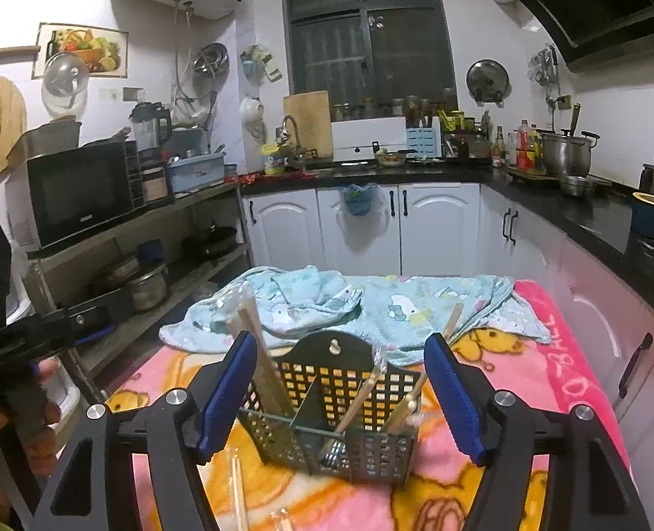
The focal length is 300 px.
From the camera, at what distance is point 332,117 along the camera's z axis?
1.868 metres

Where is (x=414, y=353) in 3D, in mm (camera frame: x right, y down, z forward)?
(140, 142, 453)

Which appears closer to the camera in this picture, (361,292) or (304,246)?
(361,292)

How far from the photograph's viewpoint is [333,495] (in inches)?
10.01

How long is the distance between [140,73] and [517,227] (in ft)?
6.206

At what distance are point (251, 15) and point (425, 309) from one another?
230.6 cm

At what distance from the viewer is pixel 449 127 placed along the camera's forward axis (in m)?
1.589

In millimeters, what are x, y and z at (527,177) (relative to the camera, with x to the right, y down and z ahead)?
(693, -308, 836)

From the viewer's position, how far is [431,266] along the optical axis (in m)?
1.503

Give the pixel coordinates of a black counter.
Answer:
(633, 239)

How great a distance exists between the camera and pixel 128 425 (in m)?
0.067

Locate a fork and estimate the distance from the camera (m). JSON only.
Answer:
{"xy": [351, 414], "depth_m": 0.217}

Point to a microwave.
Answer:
[80, 191]

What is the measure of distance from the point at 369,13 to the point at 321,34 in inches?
15.72

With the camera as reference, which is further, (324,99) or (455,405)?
(324,99)

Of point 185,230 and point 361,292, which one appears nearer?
point 361,292

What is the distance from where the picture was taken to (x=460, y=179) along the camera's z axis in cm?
128.6

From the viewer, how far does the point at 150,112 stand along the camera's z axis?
0.931 meters

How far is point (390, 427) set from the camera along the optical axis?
21.1 centimetres

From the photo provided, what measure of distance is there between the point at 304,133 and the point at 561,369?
1921mm
